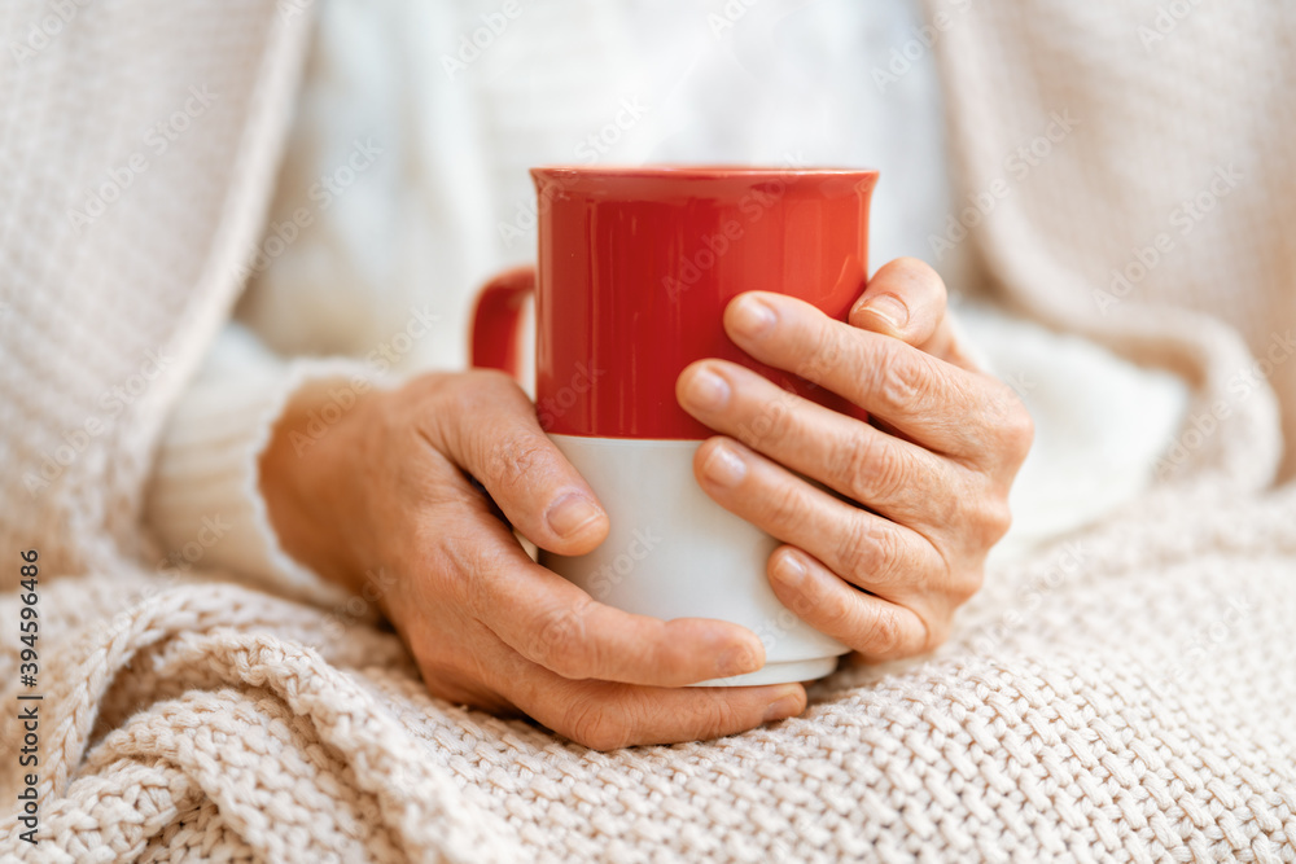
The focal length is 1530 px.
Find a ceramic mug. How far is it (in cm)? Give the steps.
Location: (635, 352)
Edge pixels: (670, 166), (701, 683)
Size in the image = sqrt((701 - 670)^2 + (683 - 166)^2) = 518 px
True size ≈ 11.8 cm
Depth = focal length * true size / size in the image = 1530 * 11.8 / 518 = 34.9 cm
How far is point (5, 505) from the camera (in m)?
0.47
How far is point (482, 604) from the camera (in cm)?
36.1
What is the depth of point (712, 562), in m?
0.35
